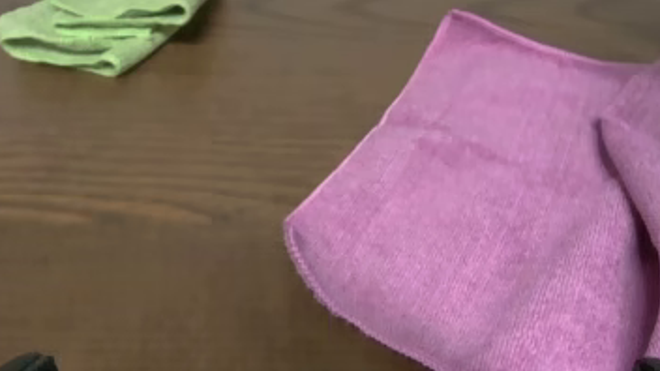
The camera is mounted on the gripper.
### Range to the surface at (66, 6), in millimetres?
Roughly 435 millimetres from the viewpoint.

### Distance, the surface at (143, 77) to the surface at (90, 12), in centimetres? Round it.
They're about 7 centimetres apart.

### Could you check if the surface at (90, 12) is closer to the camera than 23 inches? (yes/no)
yes

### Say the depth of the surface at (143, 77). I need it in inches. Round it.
I'd estimate 17 inches.

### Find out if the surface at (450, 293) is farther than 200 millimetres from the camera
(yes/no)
yes

